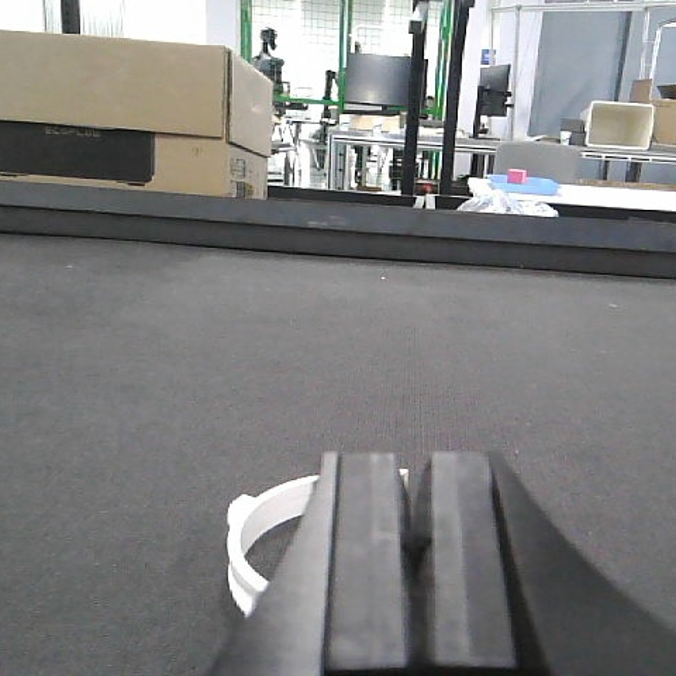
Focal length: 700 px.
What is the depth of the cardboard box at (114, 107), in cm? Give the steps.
Real span ≈ 21.3 cm
Edge pixels: (109, 187), (120, 39)
Apparent span = √((120 - 109)² + (187 - 39)²) = 148 px
Distance = focal length × real span / apparent span = 700 × 21.3 / 148 = 100.7 cm
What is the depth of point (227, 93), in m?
1.033
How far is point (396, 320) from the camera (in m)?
0.775
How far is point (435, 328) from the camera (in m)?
0.755
